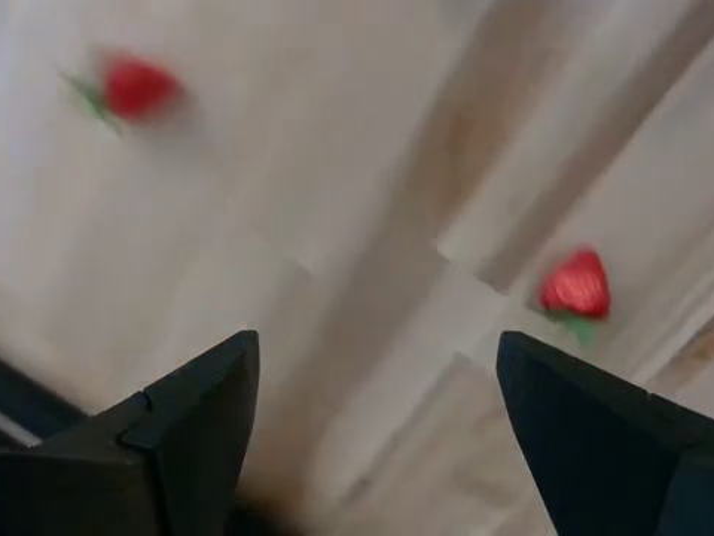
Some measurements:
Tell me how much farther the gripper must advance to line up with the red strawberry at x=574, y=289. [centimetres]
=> To be level with the red strawberry at x=574, y=289, the gripper must still advance 10.9 cm.
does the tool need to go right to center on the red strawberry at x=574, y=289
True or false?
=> True
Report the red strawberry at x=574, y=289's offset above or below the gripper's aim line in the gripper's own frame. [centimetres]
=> The gripper's vertical error to the red strawberry at x=574, y=289, expressed in its own frame, is 2.7 cm down.
